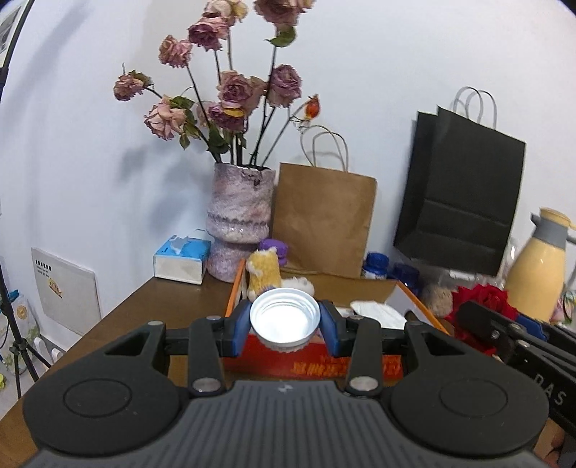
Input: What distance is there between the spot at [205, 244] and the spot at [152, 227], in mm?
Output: 202 millimetres.
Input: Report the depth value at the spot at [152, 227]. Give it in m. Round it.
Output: 0.65 metres.
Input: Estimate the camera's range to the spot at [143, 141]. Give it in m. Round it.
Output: 0.59 metres.
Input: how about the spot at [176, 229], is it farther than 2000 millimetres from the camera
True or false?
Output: False.
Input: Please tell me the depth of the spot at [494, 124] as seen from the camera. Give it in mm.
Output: 492 millimetres.
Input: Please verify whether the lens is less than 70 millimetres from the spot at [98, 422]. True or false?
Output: True.
